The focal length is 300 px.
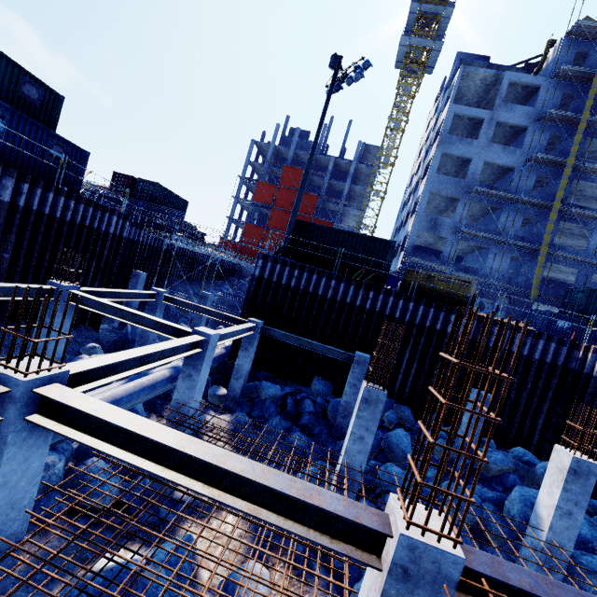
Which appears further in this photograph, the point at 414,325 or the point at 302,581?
the point at 414,325

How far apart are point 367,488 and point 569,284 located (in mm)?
38713

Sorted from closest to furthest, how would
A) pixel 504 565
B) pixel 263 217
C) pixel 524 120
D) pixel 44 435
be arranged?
pixel 504 565, pixel 44 435, pixel 524 120, pixel 263 217

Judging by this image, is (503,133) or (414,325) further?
(503,133)

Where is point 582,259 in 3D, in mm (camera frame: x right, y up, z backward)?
(24830, 3384, -26094)

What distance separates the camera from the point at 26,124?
13125 mm

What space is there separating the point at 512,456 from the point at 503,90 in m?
33.2

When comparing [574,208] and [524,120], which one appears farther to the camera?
[524,120]

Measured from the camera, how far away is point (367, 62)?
15.7 m

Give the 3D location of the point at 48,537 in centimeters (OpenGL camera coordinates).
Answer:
(-551, -526, -656)

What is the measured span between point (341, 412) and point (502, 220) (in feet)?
88.1

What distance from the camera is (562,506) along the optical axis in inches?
277

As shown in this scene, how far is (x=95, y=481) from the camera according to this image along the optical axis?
7.70m

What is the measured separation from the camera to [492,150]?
28875 millimetres

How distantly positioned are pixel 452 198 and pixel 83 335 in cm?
3364

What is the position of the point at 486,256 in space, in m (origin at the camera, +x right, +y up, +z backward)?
(18.99, 4.29, -30.16)

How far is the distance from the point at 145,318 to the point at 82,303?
2.20 metres

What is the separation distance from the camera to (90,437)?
11.9 ft

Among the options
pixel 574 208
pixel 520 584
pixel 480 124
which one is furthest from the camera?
pixel 480 124

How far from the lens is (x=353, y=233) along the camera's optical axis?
650 inches

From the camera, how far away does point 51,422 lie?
369cm

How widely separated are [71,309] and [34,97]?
44.1 ft

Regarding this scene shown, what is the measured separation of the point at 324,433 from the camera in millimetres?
12680
